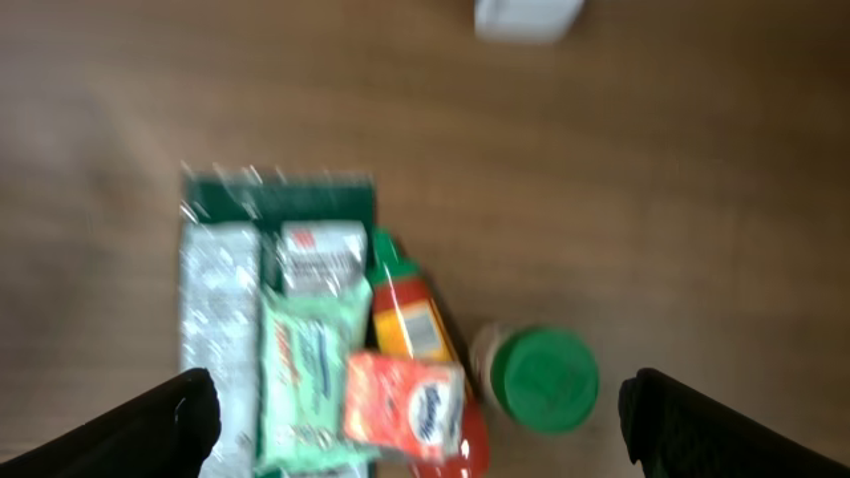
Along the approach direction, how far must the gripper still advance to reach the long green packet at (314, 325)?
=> 15.6 cm.
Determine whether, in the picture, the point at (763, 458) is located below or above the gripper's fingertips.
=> Below.
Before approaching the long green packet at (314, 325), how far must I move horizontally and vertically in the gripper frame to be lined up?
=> Left: 7.3 cm, then down: 10.1 cm.
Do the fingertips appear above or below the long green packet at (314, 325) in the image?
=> Below.
